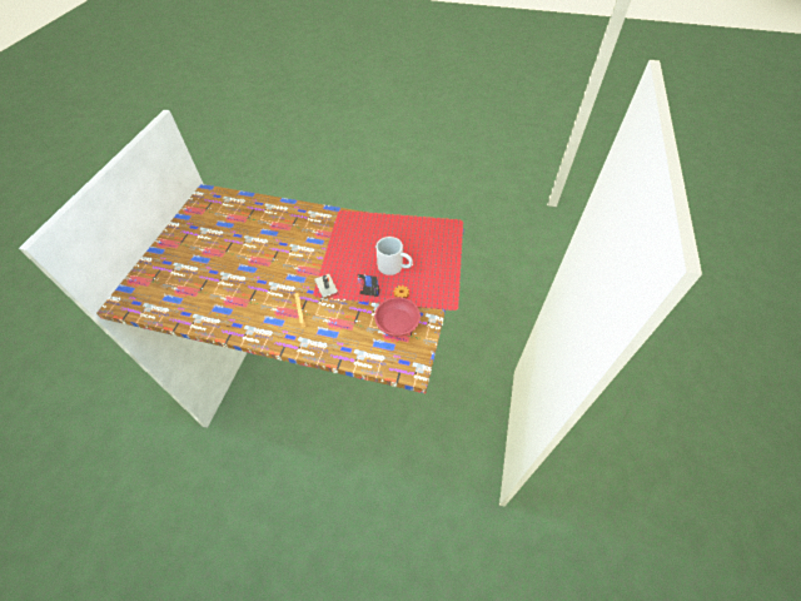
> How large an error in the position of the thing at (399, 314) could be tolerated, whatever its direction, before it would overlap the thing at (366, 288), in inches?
1.5
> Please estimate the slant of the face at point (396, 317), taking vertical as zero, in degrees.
90
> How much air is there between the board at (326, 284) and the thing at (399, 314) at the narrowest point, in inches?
5.3
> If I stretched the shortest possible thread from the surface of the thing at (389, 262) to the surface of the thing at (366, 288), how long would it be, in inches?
2.5
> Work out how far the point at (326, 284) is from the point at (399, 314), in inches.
9.0
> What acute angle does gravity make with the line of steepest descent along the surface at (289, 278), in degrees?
90
